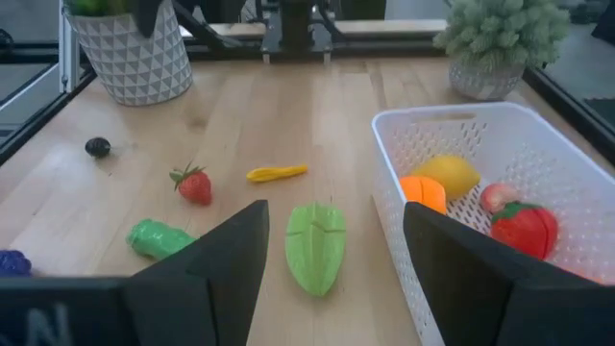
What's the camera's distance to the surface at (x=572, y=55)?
246.1 cm
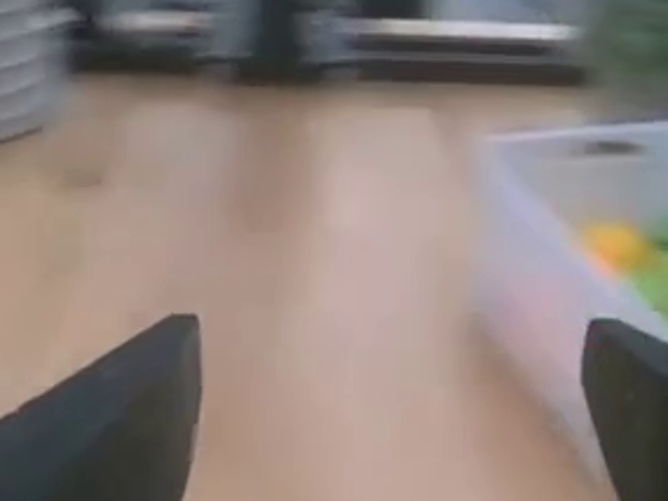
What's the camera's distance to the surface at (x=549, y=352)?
32.2 cm
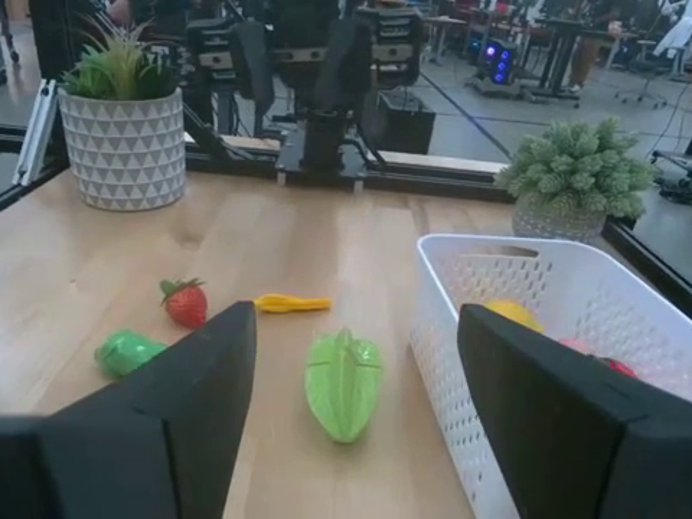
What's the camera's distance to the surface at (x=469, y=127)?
397.0 cm
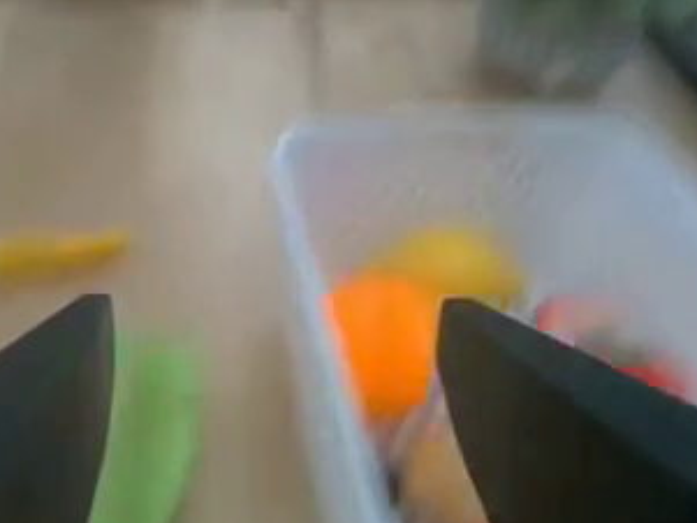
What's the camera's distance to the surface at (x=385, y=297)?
28.0 cm
